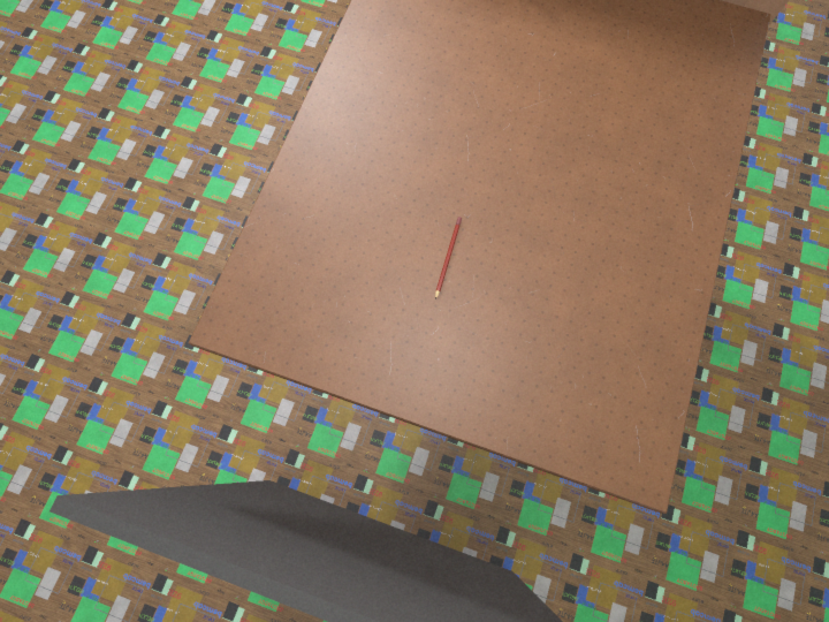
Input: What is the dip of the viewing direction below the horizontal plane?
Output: 74 deg
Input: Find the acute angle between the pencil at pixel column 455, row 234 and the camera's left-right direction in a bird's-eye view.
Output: 74 deg
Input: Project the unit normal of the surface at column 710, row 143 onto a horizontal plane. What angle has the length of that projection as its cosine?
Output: 90 deg
